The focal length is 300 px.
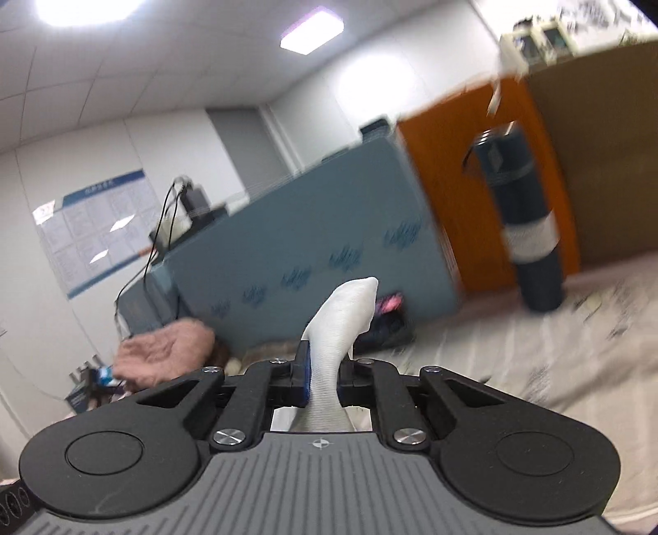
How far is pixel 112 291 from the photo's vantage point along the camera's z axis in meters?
2.09

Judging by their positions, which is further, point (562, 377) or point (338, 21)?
point (338, 21)

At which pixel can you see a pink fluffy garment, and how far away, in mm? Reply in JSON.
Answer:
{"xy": [165, 346], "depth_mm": 501}

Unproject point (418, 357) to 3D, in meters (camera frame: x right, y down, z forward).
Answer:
(0.125, 0.104, 0.359)

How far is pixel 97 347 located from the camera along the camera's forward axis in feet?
6.16

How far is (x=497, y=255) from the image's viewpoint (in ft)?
1.26

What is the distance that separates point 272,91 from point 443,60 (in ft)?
7.91

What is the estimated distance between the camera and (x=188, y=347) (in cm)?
47.9

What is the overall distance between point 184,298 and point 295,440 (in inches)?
22.55

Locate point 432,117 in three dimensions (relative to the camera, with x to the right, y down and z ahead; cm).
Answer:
(15.2, -20.8, 34.9)

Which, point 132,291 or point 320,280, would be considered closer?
point 320,280

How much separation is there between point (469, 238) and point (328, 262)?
0.684 ft

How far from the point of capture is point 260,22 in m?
2.02

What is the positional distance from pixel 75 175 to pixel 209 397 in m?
2.94

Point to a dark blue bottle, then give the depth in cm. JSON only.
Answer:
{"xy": [522, 222], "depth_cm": 27.5}

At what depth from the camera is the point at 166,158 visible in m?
2.76

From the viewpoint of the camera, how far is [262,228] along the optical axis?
0.45 meters

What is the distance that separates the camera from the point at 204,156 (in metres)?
3.18

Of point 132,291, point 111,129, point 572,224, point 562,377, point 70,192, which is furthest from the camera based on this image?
point 111,129
